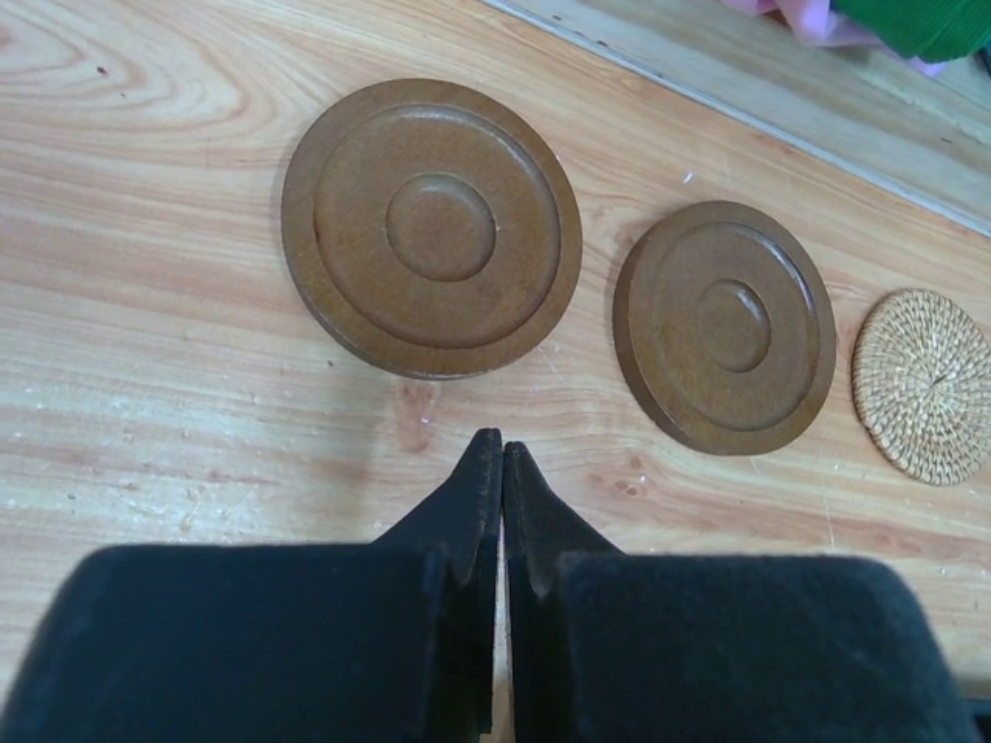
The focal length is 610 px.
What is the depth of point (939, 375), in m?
0.30
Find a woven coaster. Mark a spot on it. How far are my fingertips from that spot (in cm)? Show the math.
Where the fingertips would meet: pixel (501, 452), depth ≈ 14.9 cm
Woven coaster: pixel (923, 355), depth ≈ 30.0 cm
Forward = object depth − fingertip depth = 30.0 − 14.9 = 15.1 cm
Right of the fingertips ≈ 21.1 cm
Down from the fingertips ≈ -2.9 cm
Total distance = √(forward² + right² + down²) = √(15.1² + 21.1² + (-2.9)²) = 26.1 cm
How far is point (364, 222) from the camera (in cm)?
20.8
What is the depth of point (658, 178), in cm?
26.2
